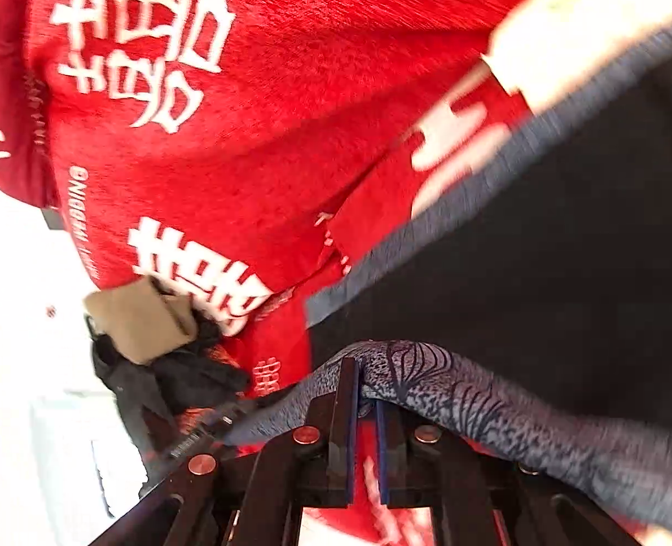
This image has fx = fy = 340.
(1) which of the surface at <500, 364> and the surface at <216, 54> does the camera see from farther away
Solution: the surface at <216, 54>
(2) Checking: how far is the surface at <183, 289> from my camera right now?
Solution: about 75.5 centimetres
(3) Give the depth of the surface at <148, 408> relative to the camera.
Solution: about 73.3 centimetres
